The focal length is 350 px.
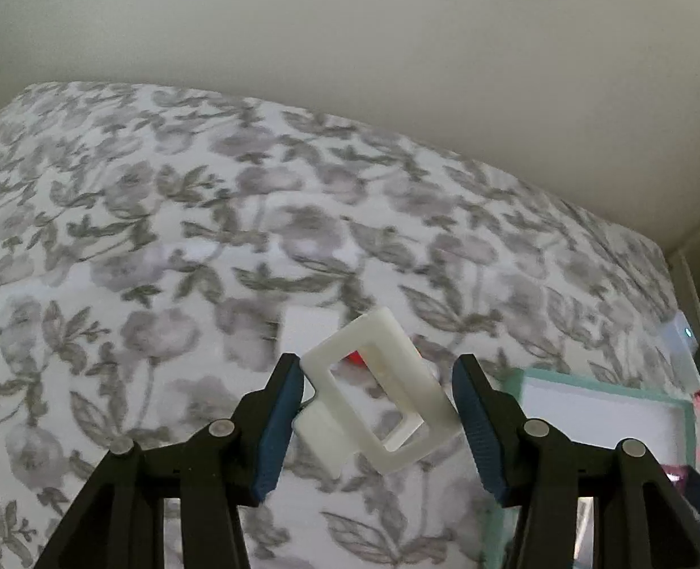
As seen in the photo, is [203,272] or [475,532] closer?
[475,532]

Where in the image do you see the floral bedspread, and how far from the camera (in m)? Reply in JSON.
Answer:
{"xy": [150, 224], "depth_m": 0.291}

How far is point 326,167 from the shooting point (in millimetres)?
361

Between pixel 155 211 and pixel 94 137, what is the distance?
19.3cm

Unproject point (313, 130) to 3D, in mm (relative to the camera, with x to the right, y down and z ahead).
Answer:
(-47, -185, 390)

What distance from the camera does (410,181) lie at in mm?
371

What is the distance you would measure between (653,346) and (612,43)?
394mm

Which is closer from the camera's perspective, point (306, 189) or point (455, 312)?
point (455, 312)

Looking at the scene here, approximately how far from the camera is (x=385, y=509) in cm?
20.9

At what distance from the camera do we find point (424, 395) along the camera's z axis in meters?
0.105

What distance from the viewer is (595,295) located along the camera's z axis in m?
0.338

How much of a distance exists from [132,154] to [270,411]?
388mm

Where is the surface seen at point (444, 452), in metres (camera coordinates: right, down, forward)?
(0.069, 0.127, 0.235)

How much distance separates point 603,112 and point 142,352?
1.930 feet

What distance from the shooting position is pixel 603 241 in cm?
39.3

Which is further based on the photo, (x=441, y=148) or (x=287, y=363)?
(x=441, y=148)

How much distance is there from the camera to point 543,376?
0.253 m

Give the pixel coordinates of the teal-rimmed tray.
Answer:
(683,428)

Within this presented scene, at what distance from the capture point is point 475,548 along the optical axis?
0.643ft
